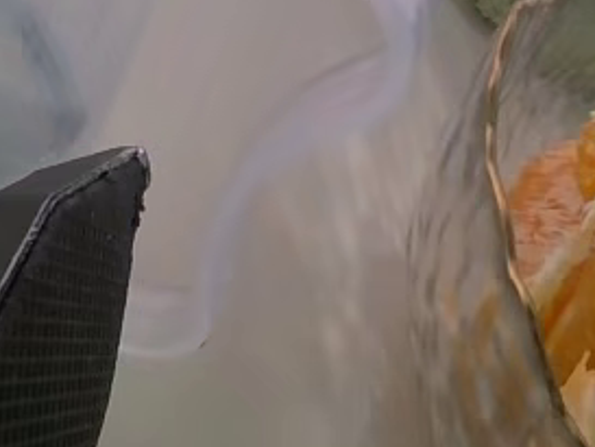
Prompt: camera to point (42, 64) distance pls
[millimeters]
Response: about 168 mm

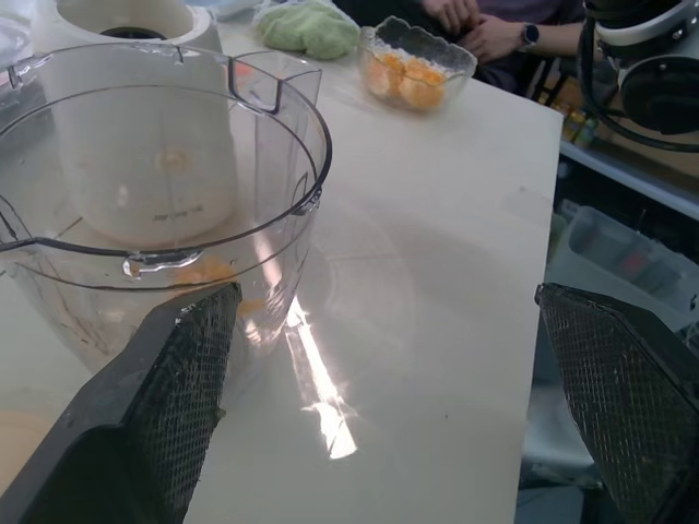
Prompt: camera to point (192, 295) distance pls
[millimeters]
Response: about 86 mm

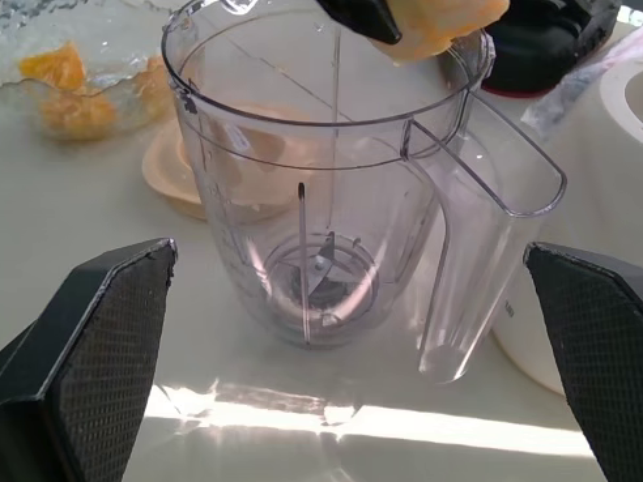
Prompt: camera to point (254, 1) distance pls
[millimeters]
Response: about 233 mm

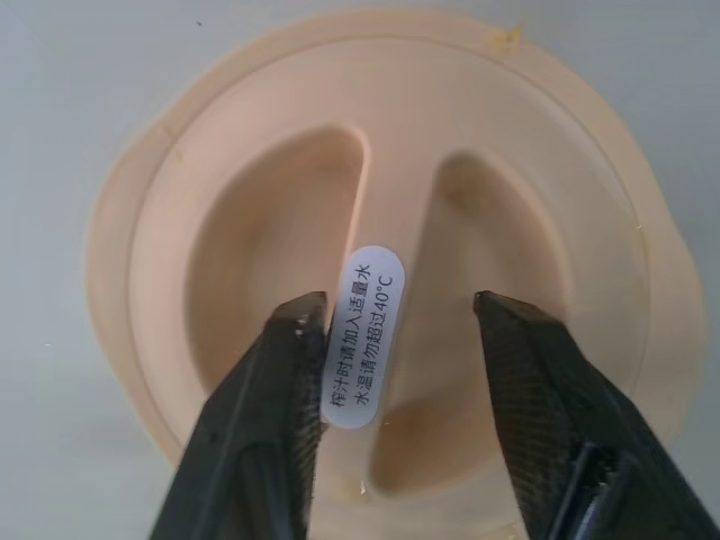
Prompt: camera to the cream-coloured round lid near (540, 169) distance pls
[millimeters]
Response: about 92 mm

